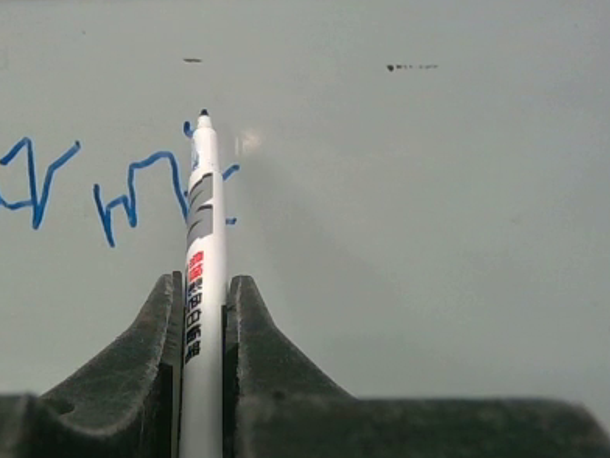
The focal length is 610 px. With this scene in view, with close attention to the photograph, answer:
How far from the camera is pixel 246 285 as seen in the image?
0.458ft

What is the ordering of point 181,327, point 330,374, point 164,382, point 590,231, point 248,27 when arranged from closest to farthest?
point 164,382 < point 181,327 < point 248,27 < point 590,231 < point 330,374

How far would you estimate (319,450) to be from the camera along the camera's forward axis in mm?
35

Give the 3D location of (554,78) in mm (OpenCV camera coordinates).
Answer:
(74, -45, 189)

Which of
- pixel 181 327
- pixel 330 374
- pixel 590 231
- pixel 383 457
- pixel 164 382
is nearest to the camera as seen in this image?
pixel 383 457

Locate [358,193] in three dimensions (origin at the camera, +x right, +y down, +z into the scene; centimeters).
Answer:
(1.8, -1.2, 21.0)

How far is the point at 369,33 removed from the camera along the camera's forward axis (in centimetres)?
18.7

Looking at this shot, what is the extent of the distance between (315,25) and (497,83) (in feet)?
0.19

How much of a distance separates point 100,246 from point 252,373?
15.6 cm

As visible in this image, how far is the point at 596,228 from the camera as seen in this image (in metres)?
0.21

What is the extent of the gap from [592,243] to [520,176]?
3.4 cm

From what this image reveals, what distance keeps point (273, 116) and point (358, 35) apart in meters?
0.04

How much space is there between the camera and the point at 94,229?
22.5 cm

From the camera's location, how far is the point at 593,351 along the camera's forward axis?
0.23m

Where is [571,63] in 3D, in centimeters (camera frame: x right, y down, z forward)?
(7.8, -4.9, 18.7)

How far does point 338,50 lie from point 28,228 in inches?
5.30

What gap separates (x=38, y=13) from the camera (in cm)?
19.0

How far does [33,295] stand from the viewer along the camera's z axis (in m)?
0.24

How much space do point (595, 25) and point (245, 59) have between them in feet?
0.34

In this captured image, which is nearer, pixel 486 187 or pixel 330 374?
pixel 486 187

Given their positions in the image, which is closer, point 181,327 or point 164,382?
point 164,382

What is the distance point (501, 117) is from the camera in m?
0.20

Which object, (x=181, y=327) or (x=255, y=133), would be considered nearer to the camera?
(x=181, y=327)
